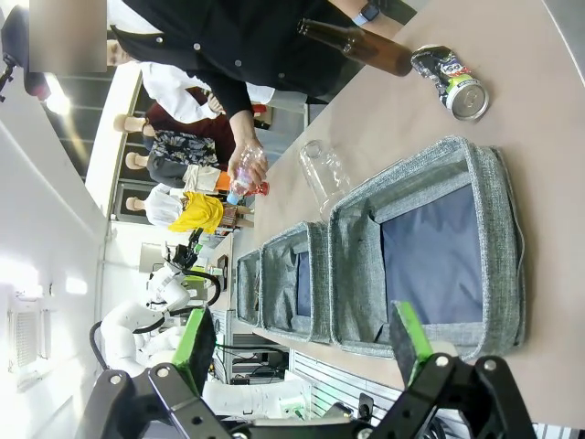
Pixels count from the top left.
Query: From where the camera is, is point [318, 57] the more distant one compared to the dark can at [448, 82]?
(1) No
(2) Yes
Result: 2
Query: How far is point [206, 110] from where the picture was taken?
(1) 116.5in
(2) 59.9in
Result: 2
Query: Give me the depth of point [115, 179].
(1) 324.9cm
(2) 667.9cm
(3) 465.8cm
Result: 3
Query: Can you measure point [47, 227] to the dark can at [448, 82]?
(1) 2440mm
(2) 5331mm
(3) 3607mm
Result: 3
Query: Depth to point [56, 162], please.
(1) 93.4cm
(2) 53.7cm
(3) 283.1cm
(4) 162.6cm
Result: 3
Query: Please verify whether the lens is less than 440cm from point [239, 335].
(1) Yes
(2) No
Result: 1
